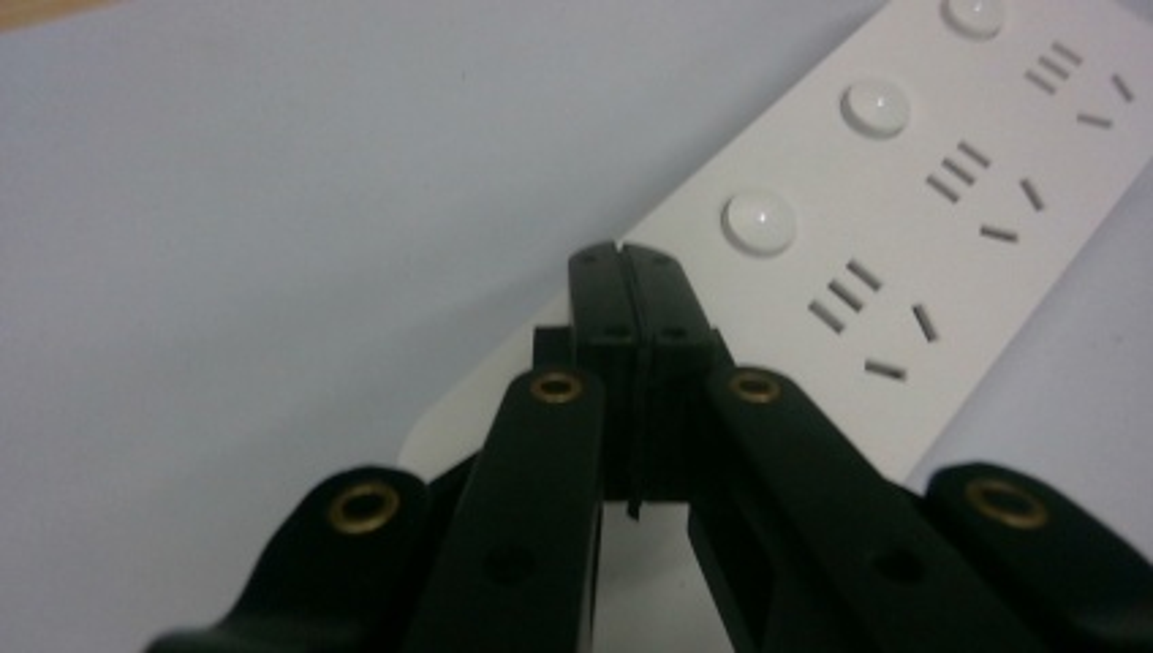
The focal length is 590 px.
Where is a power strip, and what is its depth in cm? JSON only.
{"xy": [874, 232], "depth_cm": 12.0}
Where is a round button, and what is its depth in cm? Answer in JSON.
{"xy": [757, 221], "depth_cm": 11.8}
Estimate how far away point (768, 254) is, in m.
0.116
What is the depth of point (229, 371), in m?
0.134
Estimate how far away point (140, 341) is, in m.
0.135
